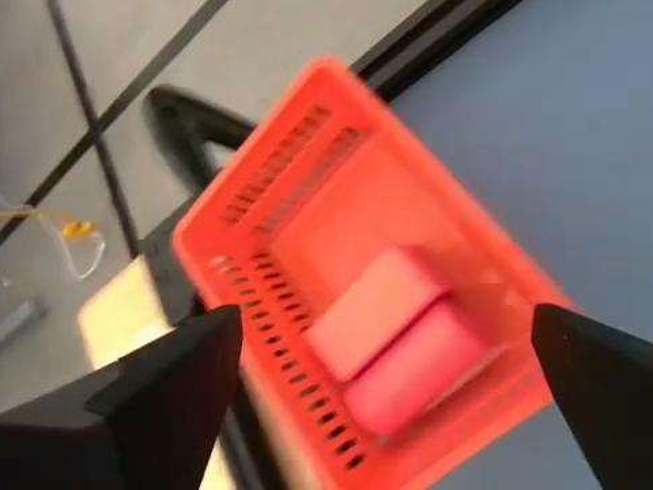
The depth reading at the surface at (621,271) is 0.170 meters.
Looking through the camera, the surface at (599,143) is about 0.176 meters away.
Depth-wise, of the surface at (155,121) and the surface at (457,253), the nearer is the surface at (457,253).
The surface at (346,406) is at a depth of 0.193 meters.
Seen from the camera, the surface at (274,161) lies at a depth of 0.210 meters.
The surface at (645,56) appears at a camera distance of 0.169 meters.
